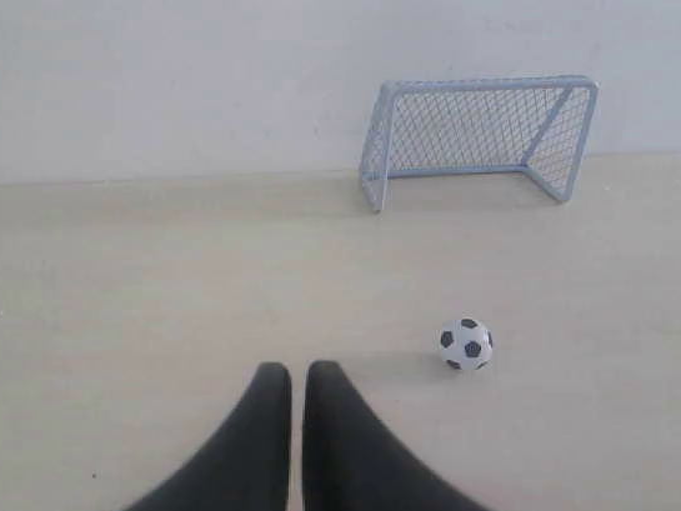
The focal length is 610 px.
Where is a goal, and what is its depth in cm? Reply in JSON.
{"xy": [479, 136], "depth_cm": 68.8}
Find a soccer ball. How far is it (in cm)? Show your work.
Pixel: (466, 344)
Opposite edges: (440, 344), (494, 344)
Span in pixels = 494 - 440 = 54 px
Physical span: about 3.3 cm
Distance from the camera = focal length * physical span / span in pixels = 610 * 3.3 / 54 = 37.3 cm
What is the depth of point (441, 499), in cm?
7.0
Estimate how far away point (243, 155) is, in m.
0.68
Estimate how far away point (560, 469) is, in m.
0.34
